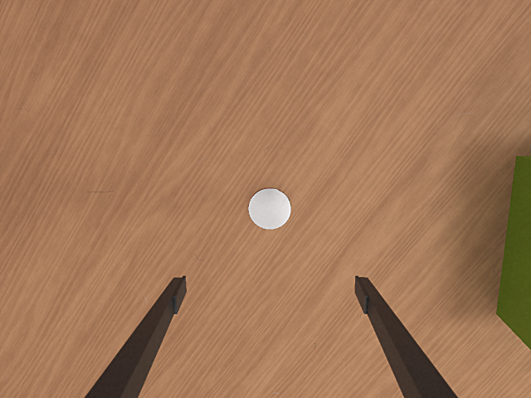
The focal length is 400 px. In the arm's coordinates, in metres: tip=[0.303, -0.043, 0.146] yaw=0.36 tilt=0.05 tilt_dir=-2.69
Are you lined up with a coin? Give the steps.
Coin: at (270, 208)
Where the gripper would land: (277, 214)
Error right in the picture: about -0.003 m
Error up in the picture: about 0.003 m
Picture right, in the arm's axes = (cos(yaw), sin(yaw)) = (cos(0.36), sin(0.36)) = (0.936, 0.352)
Picture up, in the arm's axes = (-sin(yaw), cos(yaw)) = (-0.352, 0.936)
Move = error right * picture right + error up * picture up = -0.003 * (0.936, 0.352) + 0.003 * (-0.352, 0.936) = (-0.004, 0.002) m
Target = tip + move = (0.303, -0.043) + (-0.004, 0.002) = (0.299, -0.041) m
Length of the move = sqrt((-0.004)^2 + 0.002^2) = 0.004 m
Lined up (within 0.02 m)? 0.004 < 0.02, so yes
